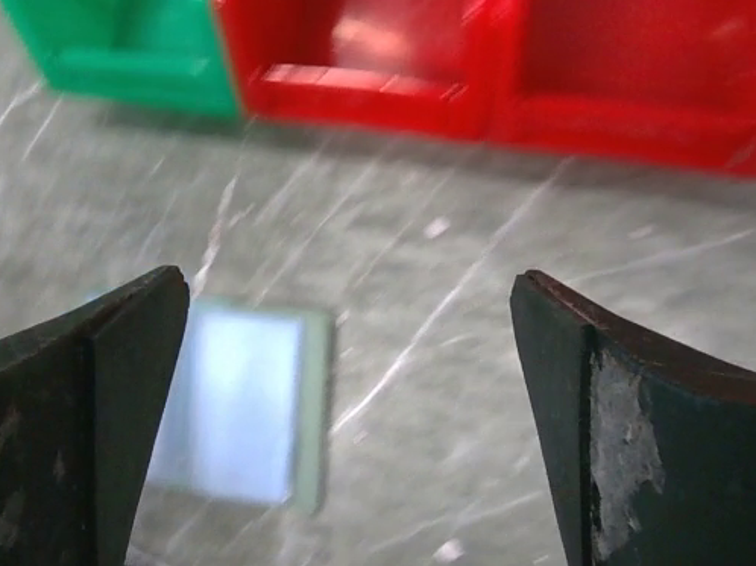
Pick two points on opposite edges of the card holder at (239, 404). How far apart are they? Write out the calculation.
Real size: about 9.9 cm
Edge pixels: (233, 500), (261, 310)
Size in pixels = sqrt((261 - 233)^2 + (500 - 310)^2) = 192 px
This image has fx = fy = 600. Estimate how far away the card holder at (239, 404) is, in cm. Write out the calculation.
Distance = focal length * real size / size in pixels = 600 * 9.9 / 192 = 30.9 cm
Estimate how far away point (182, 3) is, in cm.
35.0
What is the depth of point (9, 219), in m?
0.368
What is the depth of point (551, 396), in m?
0.119
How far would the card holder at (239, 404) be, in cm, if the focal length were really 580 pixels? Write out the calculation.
Distance = focal length * real size / size in pixels = 580 * 9.9 / 192 = 29.9 cm
